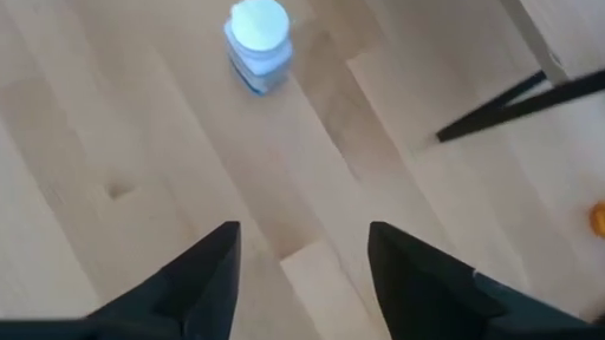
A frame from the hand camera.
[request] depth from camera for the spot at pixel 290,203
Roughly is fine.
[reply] It's roughly 0.33 metres from the lens.
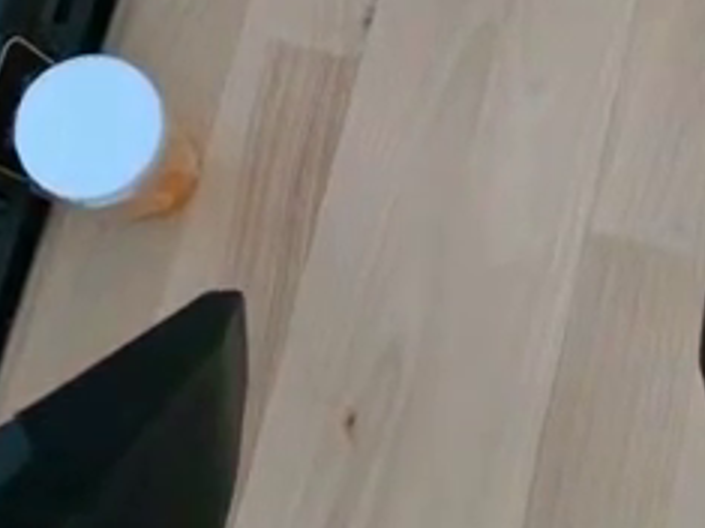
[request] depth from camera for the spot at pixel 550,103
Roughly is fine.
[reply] It's roughly 0.35 metres from the lens.
